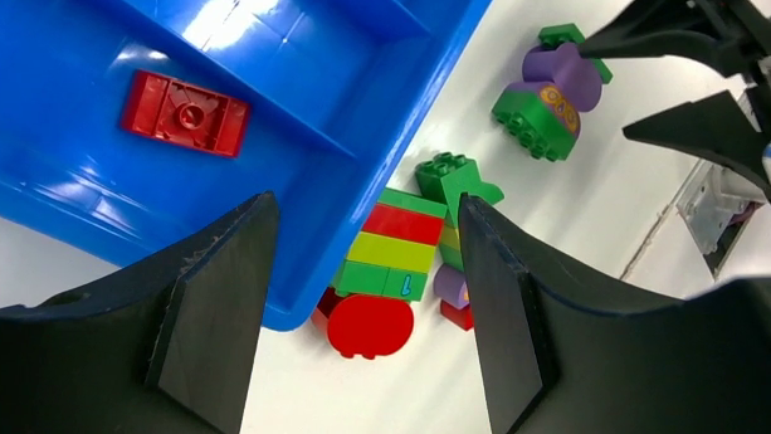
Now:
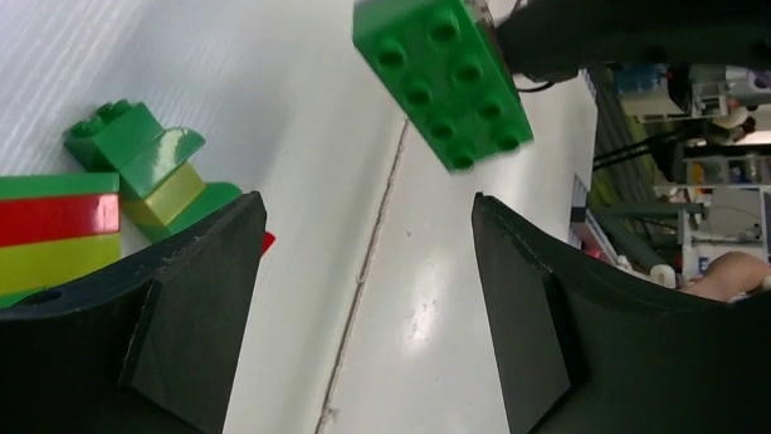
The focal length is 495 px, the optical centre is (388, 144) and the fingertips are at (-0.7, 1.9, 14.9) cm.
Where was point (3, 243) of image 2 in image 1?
[379, 232]
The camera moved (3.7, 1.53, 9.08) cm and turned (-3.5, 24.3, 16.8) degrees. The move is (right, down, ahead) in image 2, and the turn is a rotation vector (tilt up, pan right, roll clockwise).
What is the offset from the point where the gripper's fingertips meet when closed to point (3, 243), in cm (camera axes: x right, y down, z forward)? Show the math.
Match in image 1: (379, 232)
Lens distortion: small
Corrected for the turn = (379, 232) rotated by (3.5, -24.3, -16.8) degrees = (183, 239)
Shift in x = 183 − 3 = 180 px
Pixels from centre = 183 − 388 = -205 px
Depth = (focal length × move right − pixels from centre × move ahead) / shift = (495 × 3.7 − (-205) × 9.08) / 180 = (1831.5 − (-1861.4)) / 180 = 3692.9 / 180 = 20.5 cm
Right of the camera ≈ -16.2 cm
Down from the camera ≈ 4.2 cm
From the fingertips = (right, down, depth) − fingertips = (-16.2, 4.2, 20.5) − (-0.7, 1.9, 14.9) = (-15.5, 2.3, 5.6) cm
Between the fingers? no
